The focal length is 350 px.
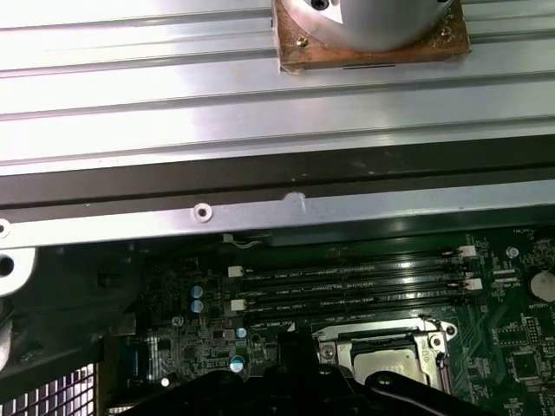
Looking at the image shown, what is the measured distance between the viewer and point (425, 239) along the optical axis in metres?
0.23

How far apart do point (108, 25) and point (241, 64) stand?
0.393ft

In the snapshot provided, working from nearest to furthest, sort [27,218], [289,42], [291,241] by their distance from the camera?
[27,218] < [291,241] < [289,42]

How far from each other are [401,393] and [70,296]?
0.380 feet

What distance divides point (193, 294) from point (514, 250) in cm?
21.6

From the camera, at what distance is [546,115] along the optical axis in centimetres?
27.5

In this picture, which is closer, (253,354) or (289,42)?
(253,354)

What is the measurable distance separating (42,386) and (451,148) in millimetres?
174

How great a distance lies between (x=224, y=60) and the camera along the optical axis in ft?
0.93

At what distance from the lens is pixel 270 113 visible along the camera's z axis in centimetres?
27.4

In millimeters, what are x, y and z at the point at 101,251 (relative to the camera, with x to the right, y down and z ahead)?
(-71, 17, 141)

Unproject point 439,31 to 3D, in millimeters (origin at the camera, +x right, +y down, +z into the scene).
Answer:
(135, -148, 280)

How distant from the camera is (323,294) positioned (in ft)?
0.74

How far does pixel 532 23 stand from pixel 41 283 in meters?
0.39

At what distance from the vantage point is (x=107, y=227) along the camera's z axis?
0.276ft

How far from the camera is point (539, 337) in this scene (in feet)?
0.73

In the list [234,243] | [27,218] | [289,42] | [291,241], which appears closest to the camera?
[27,218]

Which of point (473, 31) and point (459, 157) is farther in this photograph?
point (473, 31)

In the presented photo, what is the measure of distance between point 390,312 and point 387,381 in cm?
12.4

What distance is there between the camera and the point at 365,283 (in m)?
0.23

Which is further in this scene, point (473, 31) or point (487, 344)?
point (473, 31)

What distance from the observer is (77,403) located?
16.4 centimetres

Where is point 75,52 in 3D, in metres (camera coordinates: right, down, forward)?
(-0.166, -0.133, 0.283)
